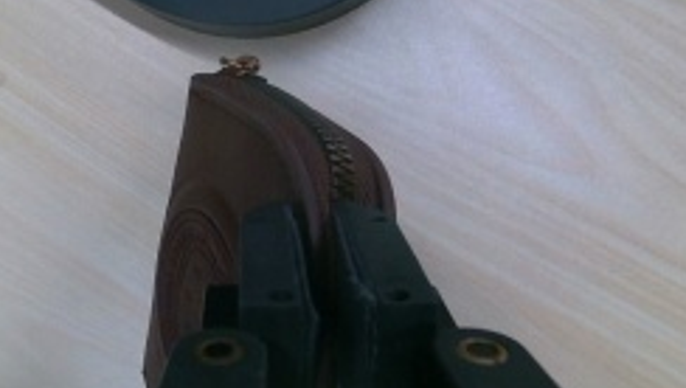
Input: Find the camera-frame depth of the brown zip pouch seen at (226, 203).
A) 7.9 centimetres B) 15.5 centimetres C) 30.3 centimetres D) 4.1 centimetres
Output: B
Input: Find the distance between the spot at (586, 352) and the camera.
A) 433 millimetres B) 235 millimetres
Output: B
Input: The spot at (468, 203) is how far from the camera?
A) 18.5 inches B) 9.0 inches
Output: B
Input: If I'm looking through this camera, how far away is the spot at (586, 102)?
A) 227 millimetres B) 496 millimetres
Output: A
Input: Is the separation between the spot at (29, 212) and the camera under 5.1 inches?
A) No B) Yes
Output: A
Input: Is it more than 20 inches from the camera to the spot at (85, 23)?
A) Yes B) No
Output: B
